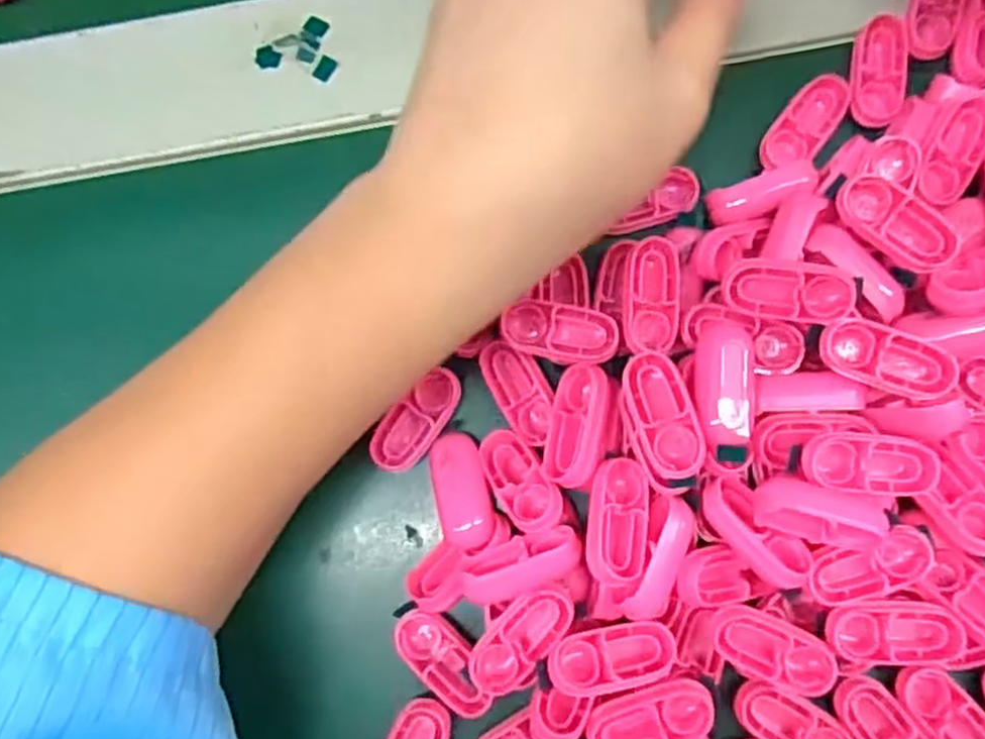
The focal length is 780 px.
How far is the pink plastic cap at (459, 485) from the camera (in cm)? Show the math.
Endpoints: (446, 433), (478, 551)
Real size ≈ 3.5 cm
Size in pixels = √((478 - 446)² + (551 - 433)²) = 122 px
Depth = focal length · real size / size in pixels = 780 · 3.5 / 122 = 22.4 cm
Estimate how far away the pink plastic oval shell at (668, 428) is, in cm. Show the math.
Endpoints: (637, 355), (683, 487)
Real size ≈ 3.8 cm
Size in pixels = √((683 - 637)² + (487 - 355)²) = 140 px
Depth = focal length · real size / size in pixels = 780 · 3.8 / 140 = 21.2 cm
